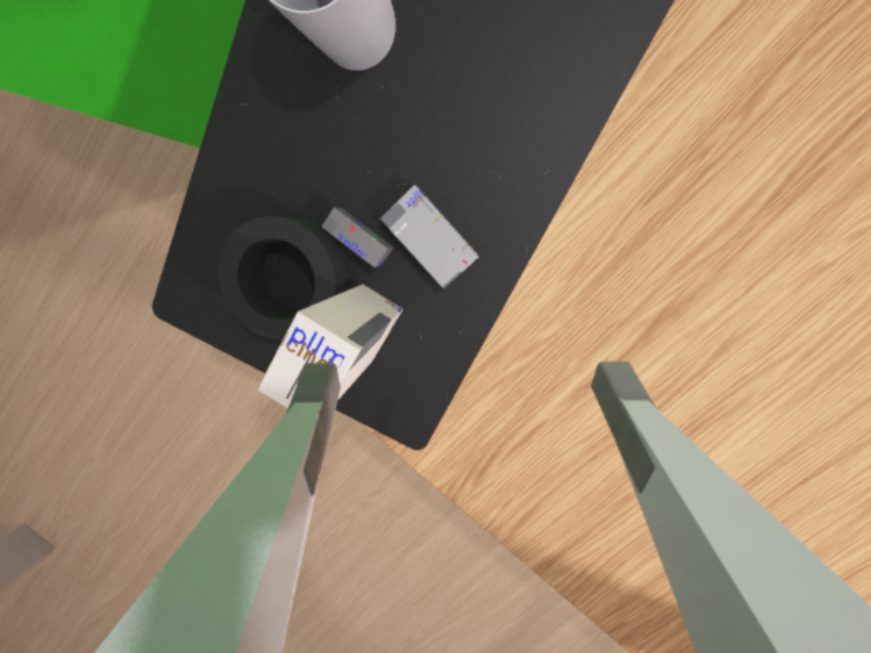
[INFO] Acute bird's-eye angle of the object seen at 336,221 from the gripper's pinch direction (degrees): 37
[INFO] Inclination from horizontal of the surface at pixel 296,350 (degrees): 0
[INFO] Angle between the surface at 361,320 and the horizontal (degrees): 90
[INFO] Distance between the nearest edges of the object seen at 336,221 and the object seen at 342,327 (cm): 3
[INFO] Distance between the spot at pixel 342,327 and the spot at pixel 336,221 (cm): 14
